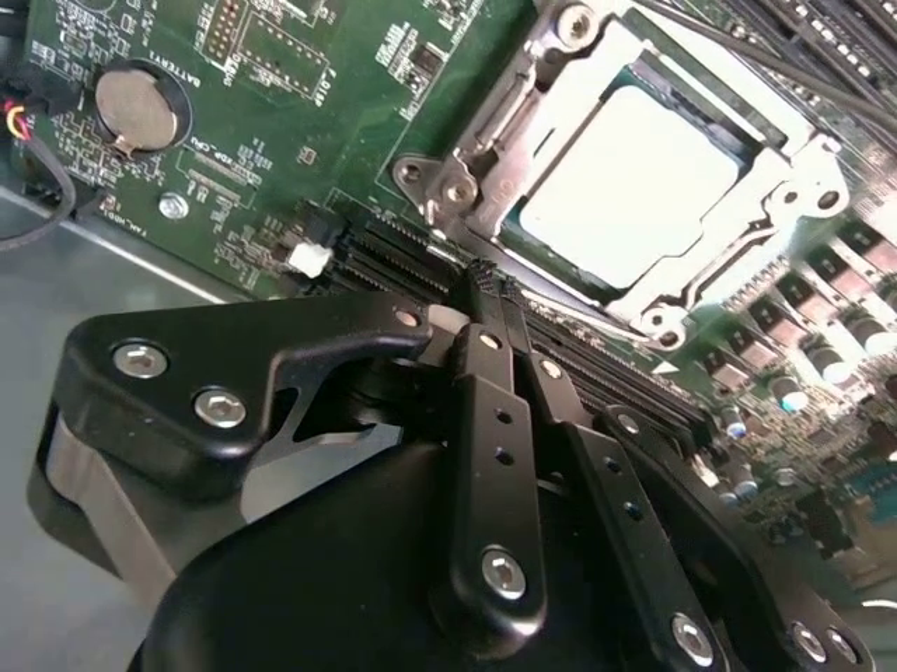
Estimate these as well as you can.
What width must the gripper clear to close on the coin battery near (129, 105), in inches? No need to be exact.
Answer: 1in.
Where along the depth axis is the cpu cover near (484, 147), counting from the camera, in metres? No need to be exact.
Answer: 0.14m.
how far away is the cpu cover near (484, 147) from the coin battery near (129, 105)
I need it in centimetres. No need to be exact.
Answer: 9cm.
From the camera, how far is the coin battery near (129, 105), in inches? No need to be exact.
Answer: 5in.
